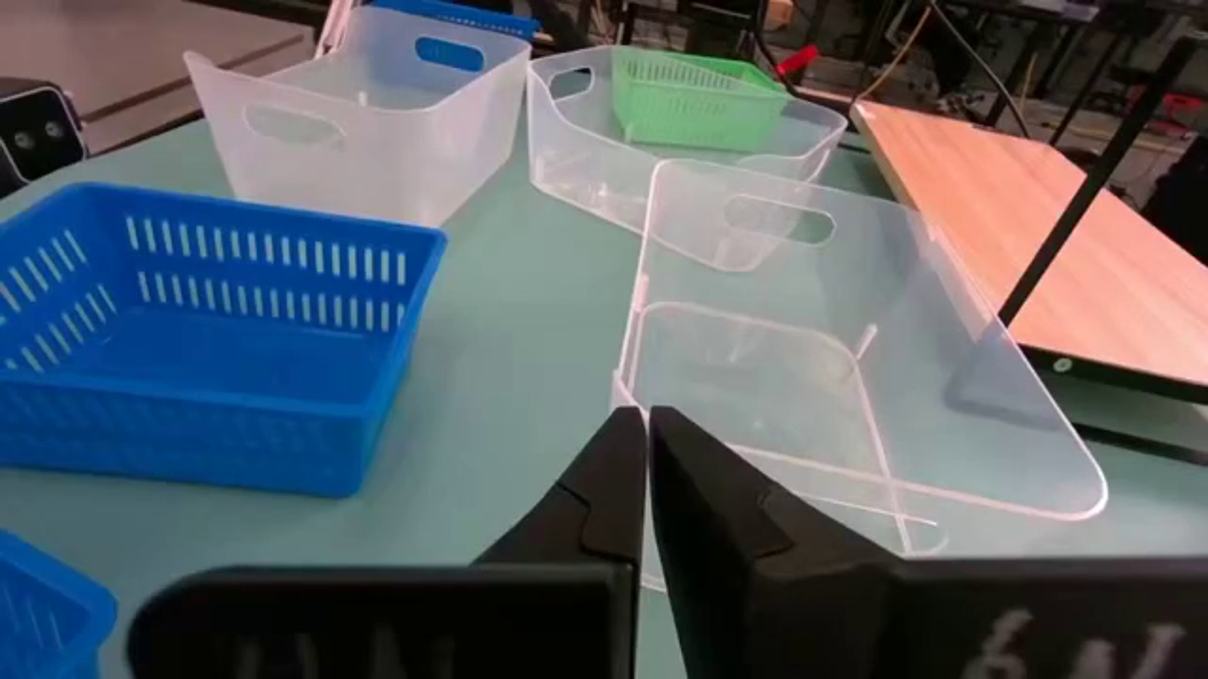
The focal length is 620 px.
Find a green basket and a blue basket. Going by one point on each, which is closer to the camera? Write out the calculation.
Green basket: at (689, 100), depth ≈ 52.7 cm
Blue basket: at (208, 314), depth ≈ 29.7 cm
Compare the depths: 29.7 < 52.7
Answer: blue basket
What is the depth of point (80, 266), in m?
0.259
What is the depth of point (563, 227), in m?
0.437
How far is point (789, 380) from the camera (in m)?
0.322
